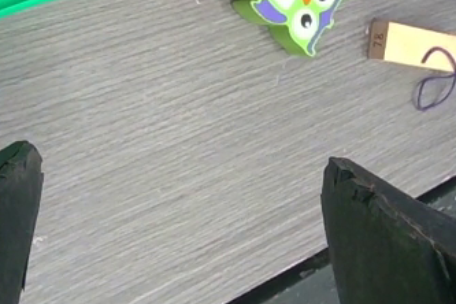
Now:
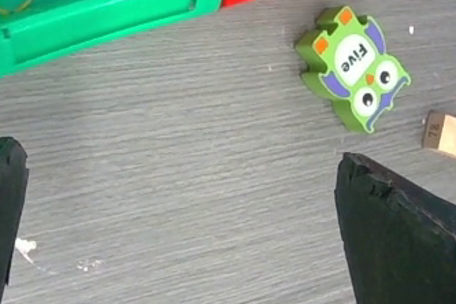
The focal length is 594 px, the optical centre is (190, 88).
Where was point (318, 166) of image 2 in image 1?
[261, 97]
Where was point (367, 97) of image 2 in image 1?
[305, 19]
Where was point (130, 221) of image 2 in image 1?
[67, 190]
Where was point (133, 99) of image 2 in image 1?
[48, 61]
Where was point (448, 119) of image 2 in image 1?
[392, 27]
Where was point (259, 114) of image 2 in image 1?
[192, 53]
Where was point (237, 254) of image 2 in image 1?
[187, 201]
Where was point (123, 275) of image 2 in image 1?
[69, 247]
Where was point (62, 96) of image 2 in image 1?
out of view
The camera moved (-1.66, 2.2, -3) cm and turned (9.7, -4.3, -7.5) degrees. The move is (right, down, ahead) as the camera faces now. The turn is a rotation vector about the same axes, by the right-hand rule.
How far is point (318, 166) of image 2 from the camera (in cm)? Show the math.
Match in image 1: (261, 97)
Lens distortion: small
With the camera's turn undone = (261, 97) rotated by (-9.7, 4.3, 7.5) degrees = (300, 212)
Parallax in y = 212 - 166 = 46 px
Pixels from centre = 212 - 88 = 124 px
Depth = (focal length * move down - pixels from centre * move ahead) / parallax = (594 * 2.2 - 124 * (-3)) / 46 = (1306.8 - (-372)) / 46 = 1678.8 / 46 = 36.5 cm
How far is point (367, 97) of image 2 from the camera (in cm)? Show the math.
Match in image 1: (305, 19)
Lens distortion: small
With the camera's turn undone = (305, 19) rotated by (-9.7, 4.3, 7.5) degrees = (353, 138)
Parallax in y = 138 - 97 = 41 px
Pixels from centre = 138 - 88 = 50 px
Depth = (focal length * move down - pixels from centre * move ahead) / parallax = (594 * 2.2 - 50 * (-3)) / 41 = (1306.8 - (-150)) / 41 = 1456.8 / 41 = 35.5 cm
